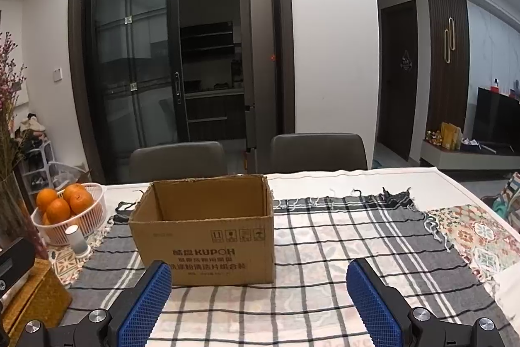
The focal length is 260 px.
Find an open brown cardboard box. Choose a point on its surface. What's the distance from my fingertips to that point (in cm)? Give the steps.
Where the fingertips would meet: pixel (260, 263), depth ≈ 12.9 cm
Open brown cardboard box: pixel (209, 231), depth ≈ 37.5 cm
Ahead = object depth - fingertip depth = 37.5 - 12.9 = 24.6 cm
Right of the fingertips ≈ -7.4 cm
Down from the fingertips ≈ 2.1 cm
Total distance = sqrt(ahead^2 + right^2 + down^2) = sqrt(24.6^2 + (-7.4)^2 + 2.1^2) = 25.8 cm
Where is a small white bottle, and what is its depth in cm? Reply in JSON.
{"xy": [74, 239], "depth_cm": 47.8}
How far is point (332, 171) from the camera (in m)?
0.908
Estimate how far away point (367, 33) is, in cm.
131.7
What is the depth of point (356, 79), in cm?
146.5
